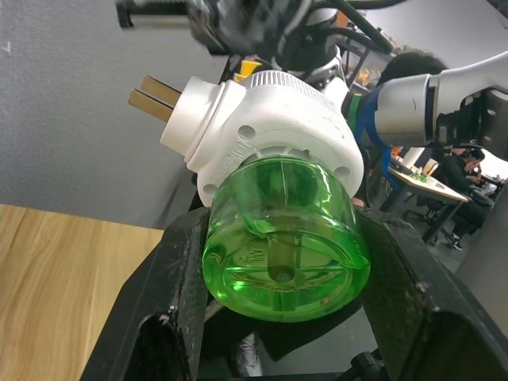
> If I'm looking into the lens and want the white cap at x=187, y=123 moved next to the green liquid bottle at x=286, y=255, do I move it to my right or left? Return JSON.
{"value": "left"}
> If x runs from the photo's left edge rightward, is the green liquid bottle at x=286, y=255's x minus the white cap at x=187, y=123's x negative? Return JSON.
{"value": "no"}
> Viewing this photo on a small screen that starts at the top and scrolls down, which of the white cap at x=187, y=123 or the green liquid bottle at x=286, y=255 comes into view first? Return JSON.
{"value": "the white cap"}
